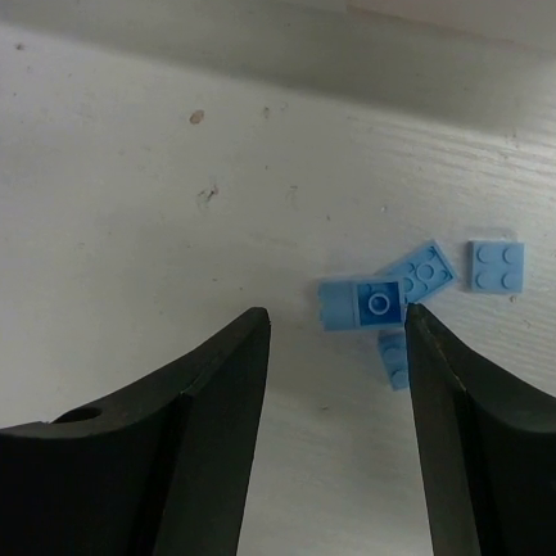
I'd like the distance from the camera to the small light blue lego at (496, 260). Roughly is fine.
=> 160 millimeters
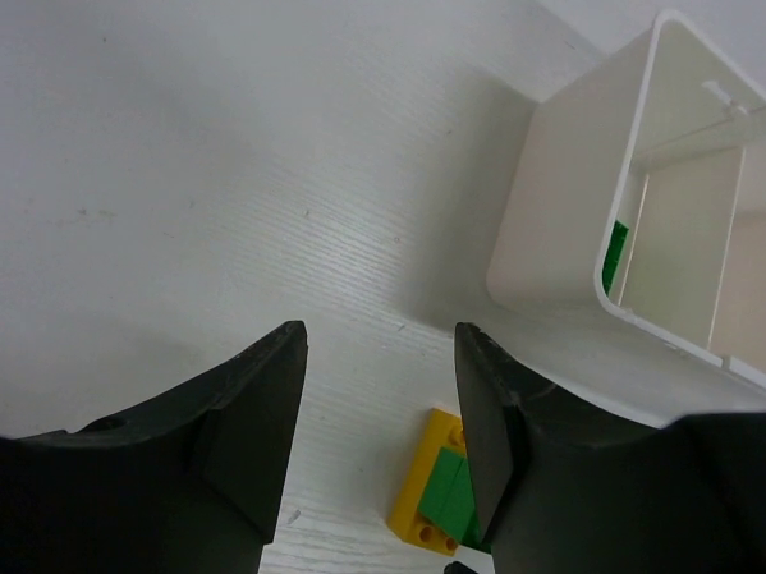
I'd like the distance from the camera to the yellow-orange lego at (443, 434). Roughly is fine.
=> 247 millimeters
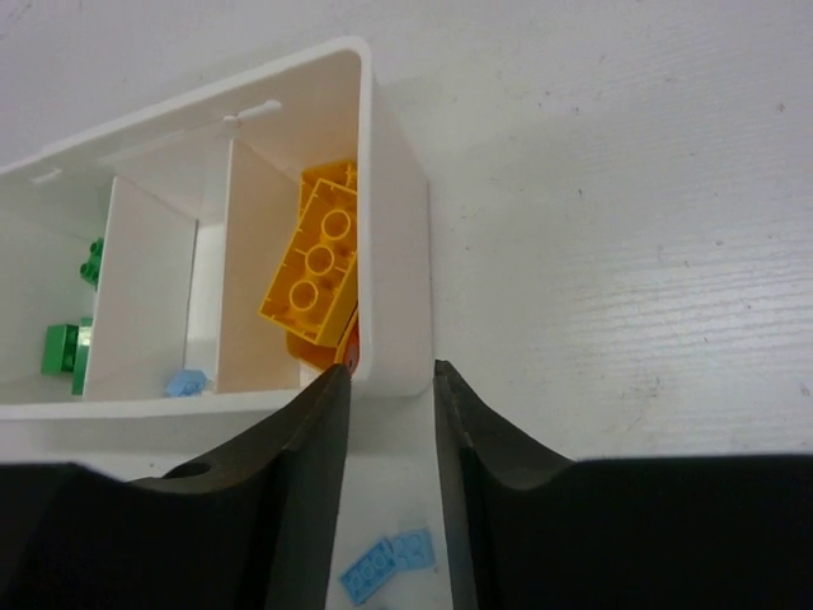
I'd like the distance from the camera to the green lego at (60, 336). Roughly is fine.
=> 322 millimeters
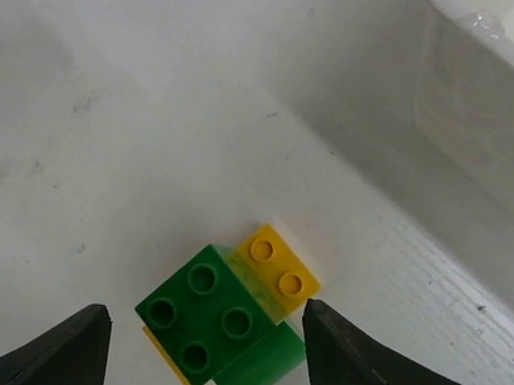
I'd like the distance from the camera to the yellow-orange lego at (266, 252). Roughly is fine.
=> 181 millimeters
